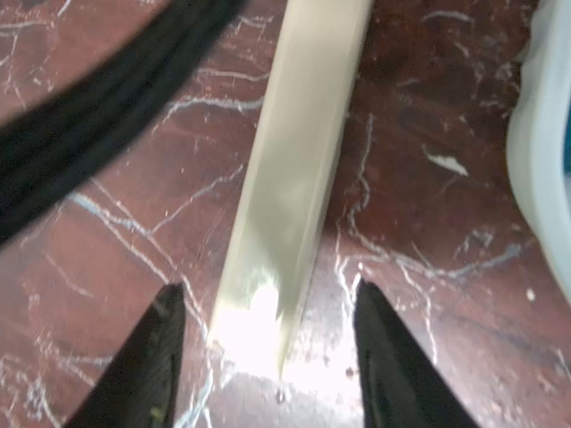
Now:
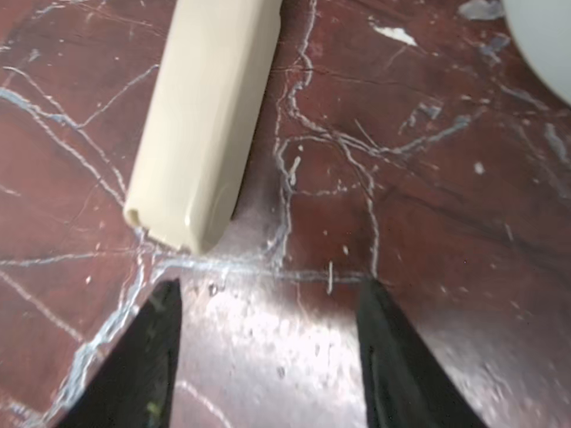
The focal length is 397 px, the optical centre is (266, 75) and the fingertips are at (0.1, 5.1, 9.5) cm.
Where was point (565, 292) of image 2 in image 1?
out of view
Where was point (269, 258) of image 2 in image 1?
[332, 369]
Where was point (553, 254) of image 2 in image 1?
out of view
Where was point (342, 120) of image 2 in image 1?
[399, 241]
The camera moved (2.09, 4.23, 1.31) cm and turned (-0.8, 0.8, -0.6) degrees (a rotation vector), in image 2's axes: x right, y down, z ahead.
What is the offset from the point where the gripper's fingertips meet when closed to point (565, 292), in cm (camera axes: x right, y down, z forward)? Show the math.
In image 1: out of view, so can't triangulate
Depth ≈ 11.7 cm
Right of the camera ≈ 8.9 cm
Down from the camera ≈ 6.0 cm
From the fingertips = (right, down, depth) - fingertips = (8.9, 6.0, 11.7) - (0.1, 5.1, 9.5) = (8.8, 0.9, 2.2) cm
Would closing now pinch that exact spot? no
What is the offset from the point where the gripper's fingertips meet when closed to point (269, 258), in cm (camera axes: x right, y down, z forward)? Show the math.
In image 1: (332, 369)
Lens distortion: small, but non-square pixels can throw off triangulation
Depth ≈ 13.8 cm
Right of the camera ≈ 0.1 cm
Down from the camera ≈ 6.0 cm
From the fingertips = (right, down, depth) - fingertips = (0.1, 6.0, 13.8) - (0.1, 5.1, 9.5) = (0.0, 0.9, 4.3) cm
Would closing now pinch that exact spot? no
